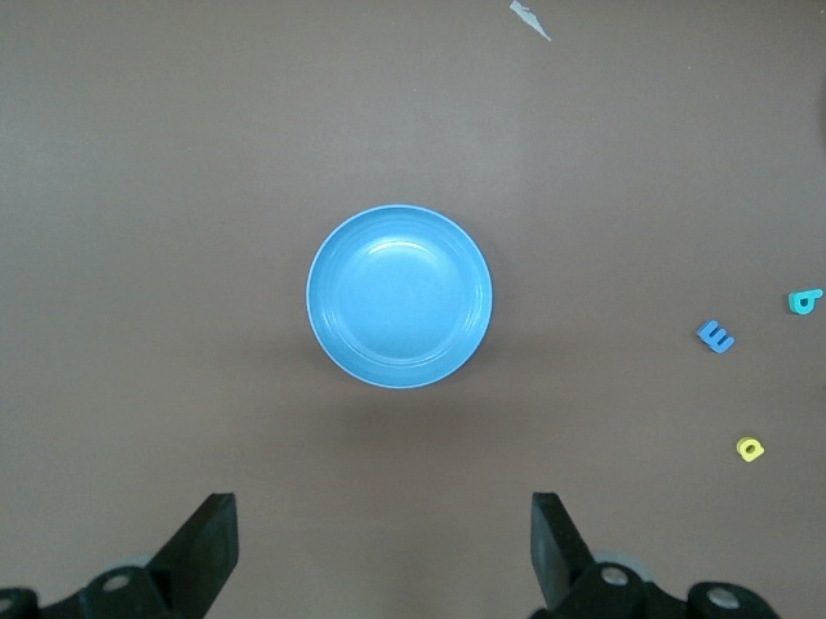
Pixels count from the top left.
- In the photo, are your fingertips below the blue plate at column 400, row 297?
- yes
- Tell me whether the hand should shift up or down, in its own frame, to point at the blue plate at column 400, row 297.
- up
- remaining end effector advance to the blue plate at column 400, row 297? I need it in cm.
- 39.0 centimeters
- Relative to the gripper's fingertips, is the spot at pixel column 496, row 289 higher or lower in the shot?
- higher
